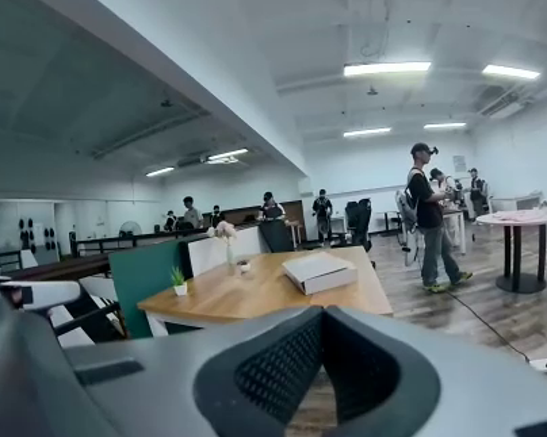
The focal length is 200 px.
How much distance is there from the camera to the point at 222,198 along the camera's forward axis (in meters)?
6.189

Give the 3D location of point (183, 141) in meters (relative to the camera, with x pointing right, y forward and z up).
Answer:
(-2.561, 5.492, 2.073)

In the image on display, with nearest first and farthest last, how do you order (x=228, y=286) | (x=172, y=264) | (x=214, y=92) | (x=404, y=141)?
(x=228, y=286), (x=172, y=264), (x=214, y=92), (x=404, y=141)

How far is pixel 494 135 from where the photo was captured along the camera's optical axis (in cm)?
308.3

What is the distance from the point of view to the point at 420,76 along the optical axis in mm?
2602

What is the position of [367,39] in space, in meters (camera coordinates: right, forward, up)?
(1.249, 2.201, 2.714)

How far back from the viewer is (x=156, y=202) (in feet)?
22.526

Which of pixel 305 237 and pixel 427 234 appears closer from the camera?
pixel 427 234

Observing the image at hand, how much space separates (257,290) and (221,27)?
2.362m

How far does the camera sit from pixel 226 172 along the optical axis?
611.1 centimetres

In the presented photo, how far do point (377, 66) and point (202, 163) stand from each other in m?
5.187

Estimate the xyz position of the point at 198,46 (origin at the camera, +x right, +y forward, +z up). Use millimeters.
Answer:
(-685, 1357, 1342)

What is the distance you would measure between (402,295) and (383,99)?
4228 millimetres

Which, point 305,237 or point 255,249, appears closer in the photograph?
point 255,249

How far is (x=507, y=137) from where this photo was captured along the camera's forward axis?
272.0 cm

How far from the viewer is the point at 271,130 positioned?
307.8 centimetres

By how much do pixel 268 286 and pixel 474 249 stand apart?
3683 millimetres

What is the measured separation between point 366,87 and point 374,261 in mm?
3474

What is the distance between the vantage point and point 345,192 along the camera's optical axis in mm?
5234

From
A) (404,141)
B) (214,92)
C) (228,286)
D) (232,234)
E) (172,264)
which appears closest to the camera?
(228,286)

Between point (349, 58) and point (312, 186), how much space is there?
336.5 centimetres

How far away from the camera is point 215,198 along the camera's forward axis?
625.2 centimetres
